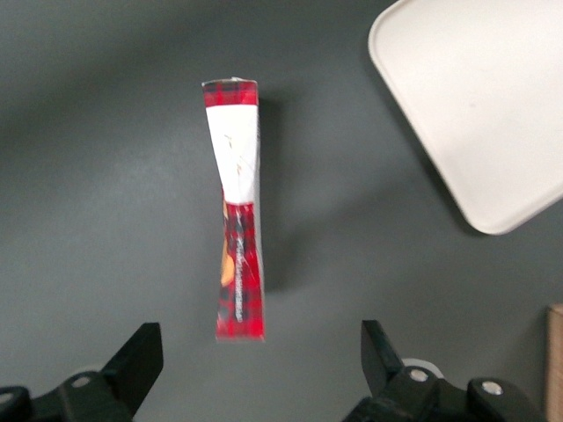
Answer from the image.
(1) Estimate depth: the tray located at (478, 97).
Solution: approx. 351 millimeters
(2) I need to know if the box located at (238, 211) is closer than 190 millimeters to the camera. (yes/no)
Solution: no
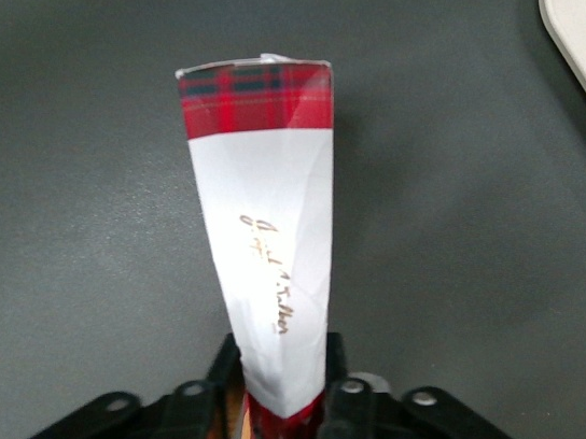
(3) Estimate depth: the carton located at (270, 278).
Solution: approx. 112 millimeters
(4) I need to know if pixel (540, 156) is closer than 100 millimeters to the camera. (yes/no)
Solution: no
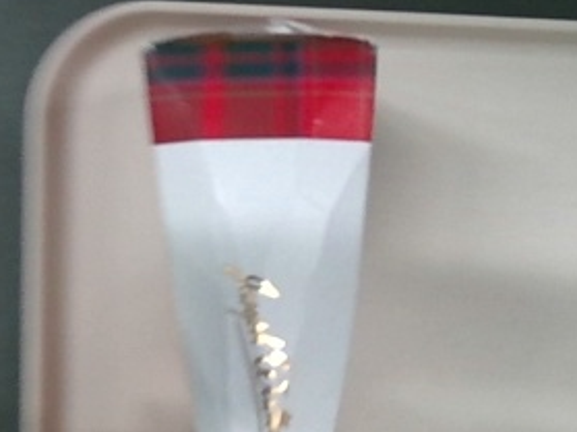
(5) Estimate depth: the red cookie box located at (259, 313).
Solution: approx. 133 millimeters
(6) I need to know if pixel (61, 275) is closer than 500 millimeters to the camera. (yes/no)
Solution: yes
